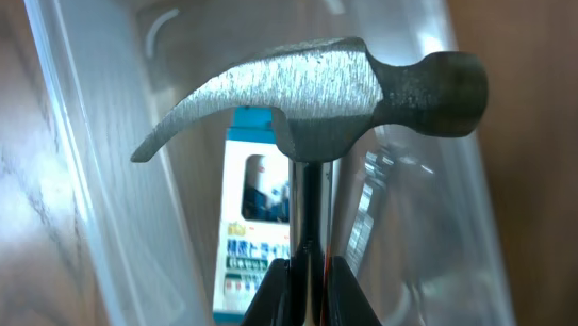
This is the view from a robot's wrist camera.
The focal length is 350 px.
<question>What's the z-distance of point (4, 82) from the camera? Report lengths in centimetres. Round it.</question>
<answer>25</answer>
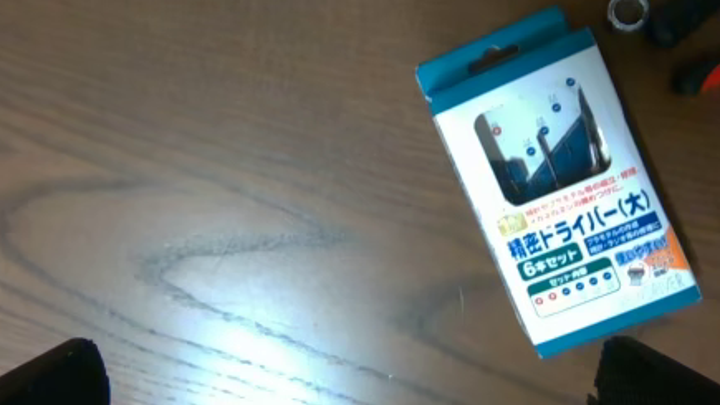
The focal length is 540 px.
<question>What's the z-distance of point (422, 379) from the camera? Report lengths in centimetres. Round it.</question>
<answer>28</answer>
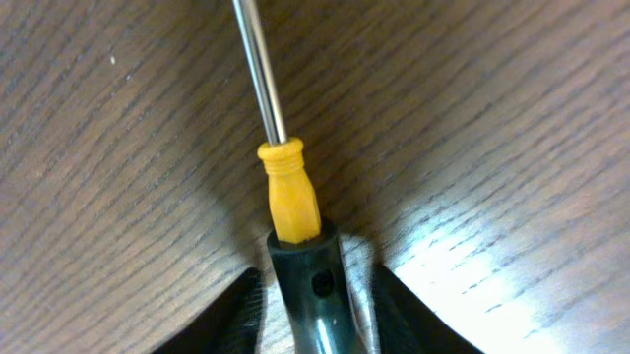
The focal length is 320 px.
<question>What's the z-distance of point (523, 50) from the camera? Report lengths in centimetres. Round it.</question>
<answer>7</answer>
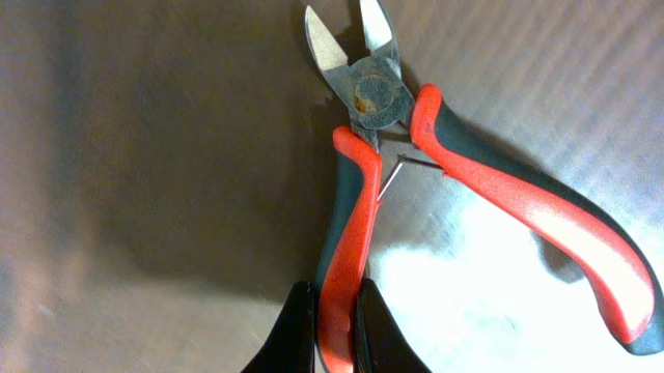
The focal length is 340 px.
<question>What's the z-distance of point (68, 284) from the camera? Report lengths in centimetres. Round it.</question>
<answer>10</answer>
